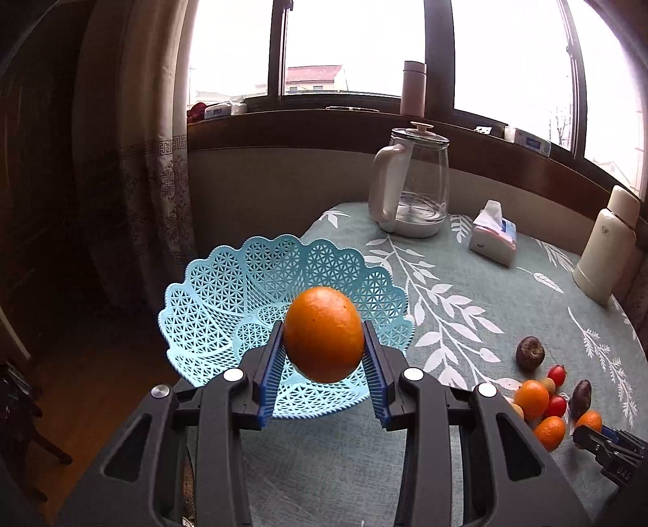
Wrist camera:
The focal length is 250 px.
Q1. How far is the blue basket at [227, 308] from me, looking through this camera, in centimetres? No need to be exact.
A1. The camera is 25 centimetres from the blue basket at [227, 308].

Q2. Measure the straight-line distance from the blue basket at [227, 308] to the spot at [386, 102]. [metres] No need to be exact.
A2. roughly 0.73 metres

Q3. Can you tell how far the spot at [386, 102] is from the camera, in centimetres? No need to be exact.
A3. It's roughly 63 centimetres from the lens.

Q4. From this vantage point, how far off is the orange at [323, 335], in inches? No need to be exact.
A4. I'd say 4 inches.

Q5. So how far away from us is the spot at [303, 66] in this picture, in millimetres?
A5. Roughly 664 millimetres from the viewpoint.

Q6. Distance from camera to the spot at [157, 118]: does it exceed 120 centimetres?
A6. No.

